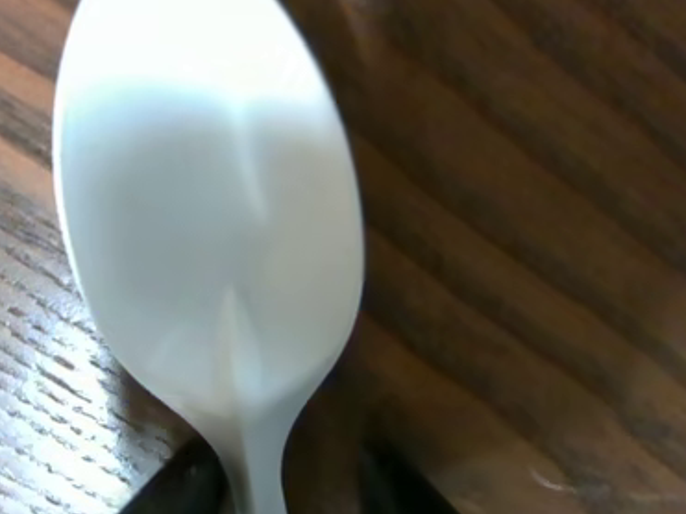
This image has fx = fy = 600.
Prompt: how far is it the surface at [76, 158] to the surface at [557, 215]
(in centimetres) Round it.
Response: That's roughly 7 centimetres.

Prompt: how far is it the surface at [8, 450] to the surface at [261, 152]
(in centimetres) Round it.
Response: That's roughly 6 centimetres.

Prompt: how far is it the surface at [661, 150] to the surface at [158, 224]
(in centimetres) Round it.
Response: That's roughly 7 centimetres.

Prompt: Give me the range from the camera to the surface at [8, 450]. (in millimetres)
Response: It's about 90 millimetres away.

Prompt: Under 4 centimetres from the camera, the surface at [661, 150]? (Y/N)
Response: N

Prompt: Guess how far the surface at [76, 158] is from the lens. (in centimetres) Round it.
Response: I'd estimate 7 centimetres.

